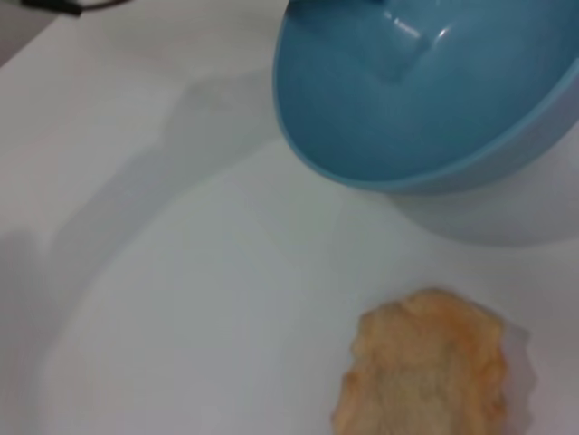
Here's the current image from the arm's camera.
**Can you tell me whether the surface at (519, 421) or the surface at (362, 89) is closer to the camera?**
the surface at (519, 421)

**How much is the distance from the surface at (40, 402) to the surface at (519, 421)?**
24cm

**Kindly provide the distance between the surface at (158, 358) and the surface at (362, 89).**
17cm

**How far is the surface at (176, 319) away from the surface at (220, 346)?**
3cm

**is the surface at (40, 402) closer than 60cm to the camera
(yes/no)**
yes

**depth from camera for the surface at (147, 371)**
28cm

